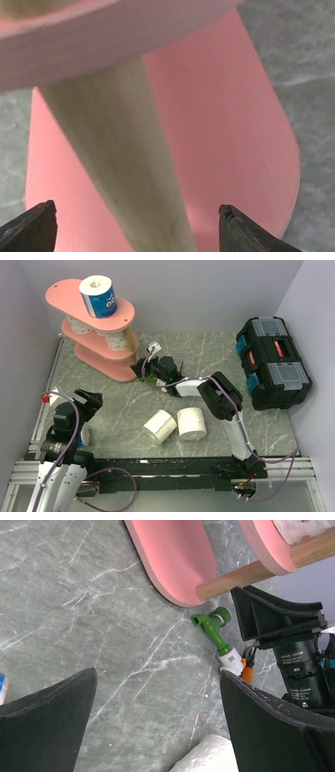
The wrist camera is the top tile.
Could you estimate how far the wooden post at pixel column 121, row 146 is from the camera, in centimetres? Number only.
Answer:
12.5
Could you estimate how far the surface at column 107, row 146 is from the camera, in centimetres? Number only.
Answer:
12.3
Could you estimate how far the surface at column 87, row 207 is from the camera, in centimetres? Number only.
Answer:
24.7
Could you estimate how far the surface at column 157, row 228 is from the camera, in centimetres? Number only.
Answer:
16.2
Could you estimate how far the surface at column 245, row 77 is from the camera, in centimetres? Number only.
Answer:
29.9
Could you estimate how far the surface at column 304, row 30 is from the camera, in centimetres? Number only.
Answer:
36.4
